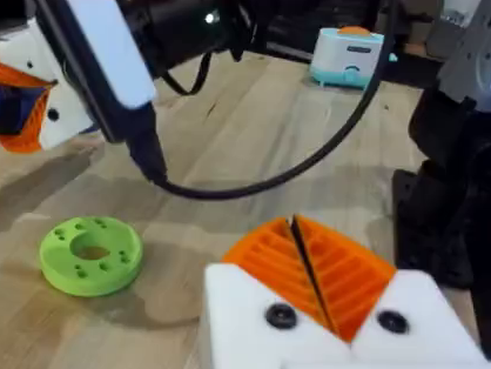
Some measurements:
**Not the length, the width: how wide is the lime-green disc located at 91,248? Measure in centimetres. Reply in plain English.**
A gripper closing on the lime-green disc located at 91,248 needs an opening of about 8.4 centimetres.

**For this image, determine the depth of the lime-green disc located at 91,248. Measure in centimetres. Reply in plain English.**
Relative to the camera, the lime-green disc located at 91,248 sits at a depth of 39.4 centimetres.

